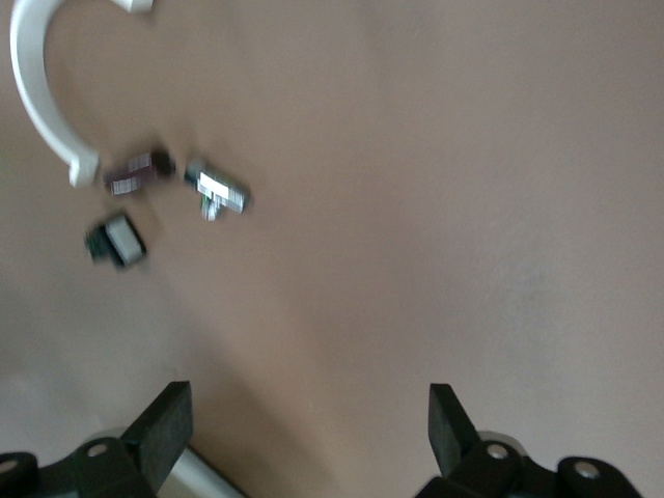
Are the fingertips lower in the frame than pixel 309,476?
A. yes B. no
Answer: B. no
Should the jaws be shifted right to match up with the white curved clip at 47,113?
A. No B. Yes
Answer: A. No
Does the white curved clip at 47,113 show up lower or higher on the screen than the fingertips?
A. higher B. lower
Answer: A. higher
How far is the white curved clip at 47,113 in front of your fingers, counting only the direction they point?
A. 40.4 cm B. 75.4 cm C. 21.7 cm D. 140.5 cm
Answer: C. 21.7 cm
